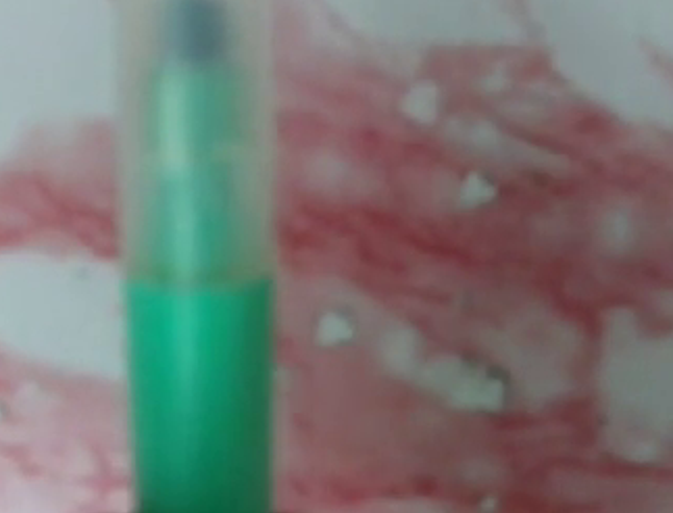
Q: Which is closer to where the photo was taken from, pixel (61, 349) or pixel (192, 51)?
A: pixel (192, 51)
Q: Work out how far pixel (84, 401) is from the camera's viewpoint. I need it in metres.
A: 0.162 m
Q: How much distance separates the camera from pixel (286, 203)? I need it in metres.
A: 0.164 m
